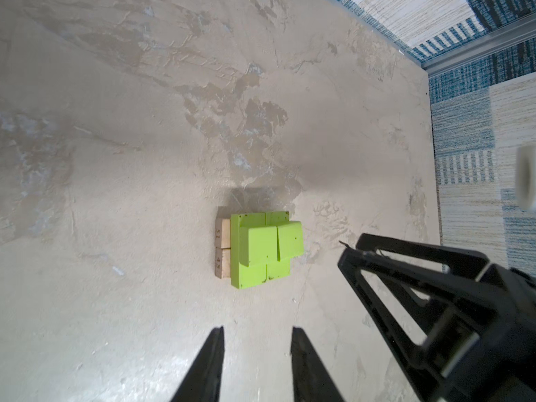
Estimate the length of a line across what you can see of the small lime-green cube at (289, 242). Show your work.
Physical size ≈ 3.1 cm
Edge pixels: (287, 222), (291, 257)
Size in the image = √((291 − 287)² + (257 − 222)²) = 35 px
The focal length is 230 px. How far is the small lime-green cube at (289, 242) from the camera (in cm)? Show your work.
Distance = focal length × physical size ÷ size in the image = 230 × 3.1 ÷ 35 = 20.4 cm
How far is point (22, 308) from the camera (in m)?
0.15
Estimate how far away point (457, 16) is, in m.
0.46
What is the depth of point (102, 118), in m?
0.18
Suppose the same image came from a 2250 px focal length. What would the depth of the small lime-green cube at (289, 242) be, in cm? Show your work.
Distance = focal length × physical size ÷ size in the image = 2250 × 3.1 ÷ 35 = 199.3 cm
